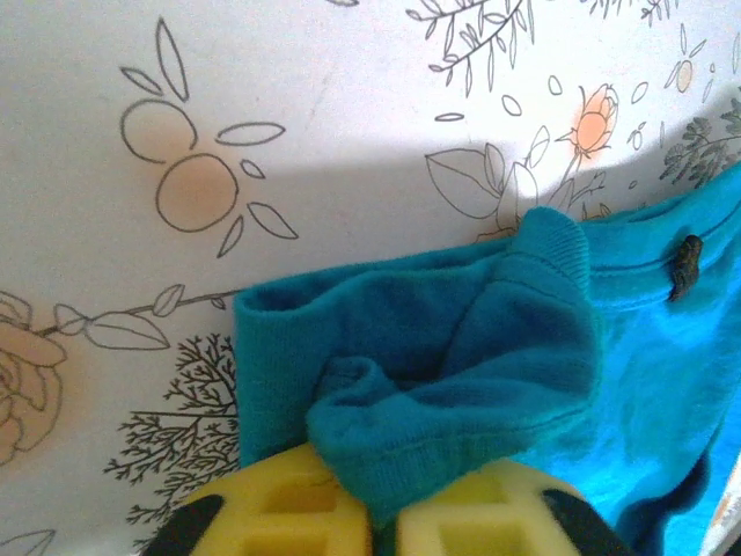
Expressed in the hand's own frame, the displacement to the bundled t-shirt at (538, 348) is 2.9 centimeters to the right, 2.3 centimeters up and 0.2 centimeters forward.
